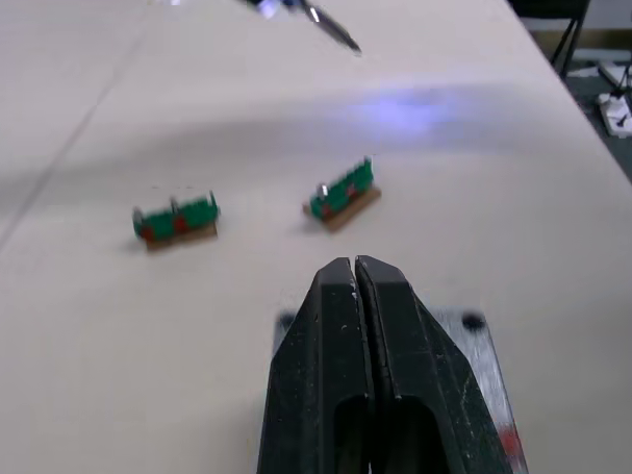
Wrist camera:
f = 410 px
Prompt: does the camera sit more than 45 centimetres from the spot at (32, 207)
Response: no

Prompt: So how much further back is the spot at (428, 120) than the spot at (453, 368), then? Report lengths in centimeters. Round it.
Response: approximately 25 centimetres

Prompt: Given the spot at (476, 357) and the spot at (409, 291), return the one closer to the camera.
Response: the spot at (409, 291)

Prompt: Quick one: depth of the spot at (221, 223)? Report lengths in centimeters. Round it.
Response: approximately 25 centimetres

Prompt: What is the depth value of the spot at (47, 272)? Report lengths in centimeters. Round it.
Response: approximately 24 centimetres

